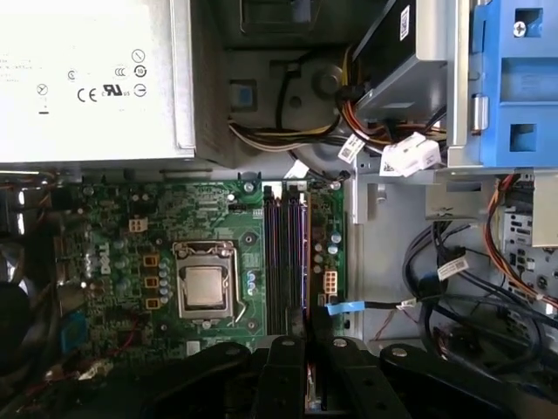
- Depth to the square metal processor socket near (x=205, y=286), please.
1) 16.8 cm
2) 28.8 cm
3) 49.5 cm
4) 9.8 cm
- 2
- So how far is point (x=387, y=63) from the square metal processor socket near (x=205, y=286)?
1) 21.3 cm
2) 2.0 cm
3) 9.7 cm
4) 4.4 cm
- 1
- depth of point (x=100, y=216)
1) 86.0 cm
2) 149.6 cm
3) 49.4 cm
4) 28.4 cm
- 4
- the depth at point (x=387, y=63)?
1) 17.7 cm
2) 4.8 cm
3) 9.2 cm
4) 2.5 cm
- 1
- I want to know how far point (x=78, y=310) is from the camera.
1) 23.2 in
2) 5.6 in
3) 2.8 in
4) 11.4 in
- 4
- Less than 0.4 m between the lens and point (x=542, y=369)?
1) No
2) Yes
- 2
